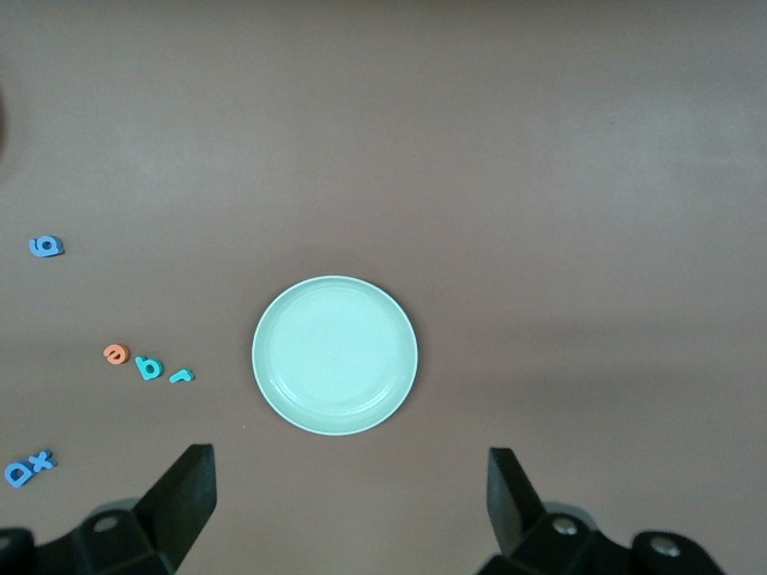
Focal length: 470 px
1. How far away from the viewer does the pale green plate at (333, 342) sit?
~0.572 m
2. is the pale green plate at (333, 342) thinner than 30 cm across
yes
